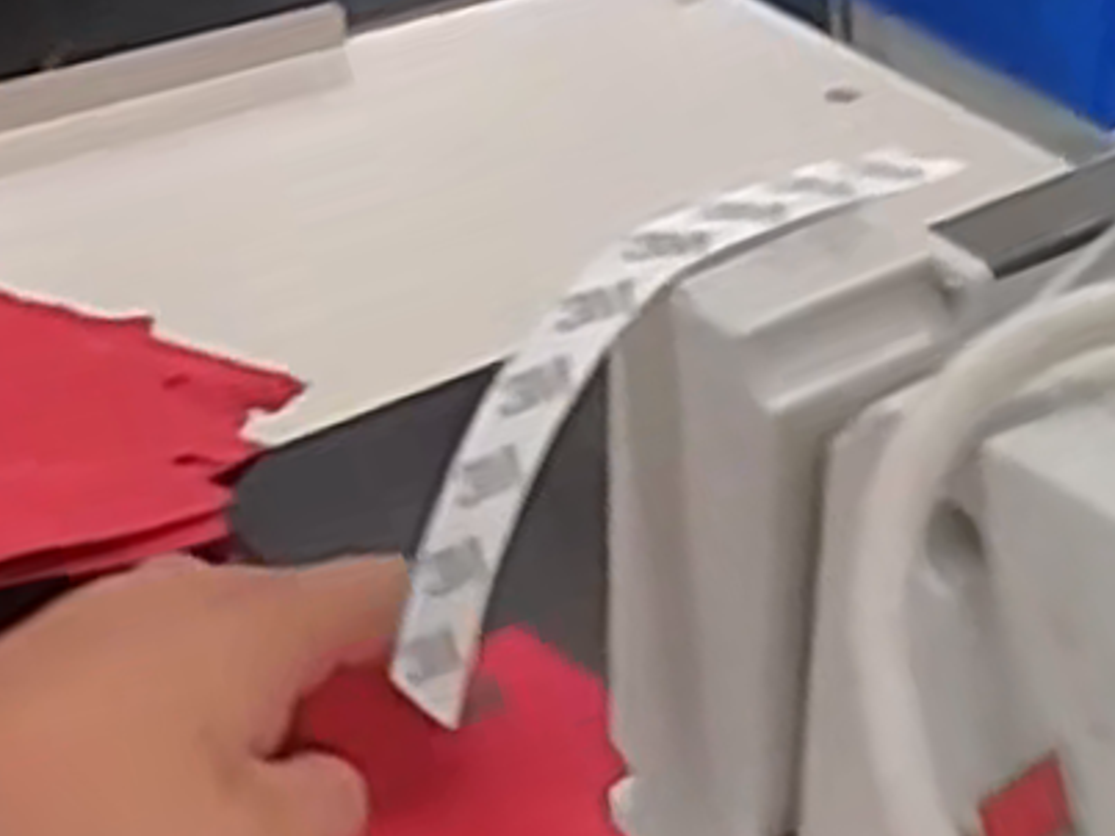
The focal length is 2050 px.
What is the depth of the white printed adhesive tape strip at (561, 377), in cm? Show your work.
Edge pixels: (895, 151), (401, 692)
Real size ≈ 11.6 cm
Apparent size = √((895 - 401)² + (692 - 151)²) = 733 px
Distance = focal length · real size / apparent size = 2050 · 11.6 / 733 = 32.4 cm
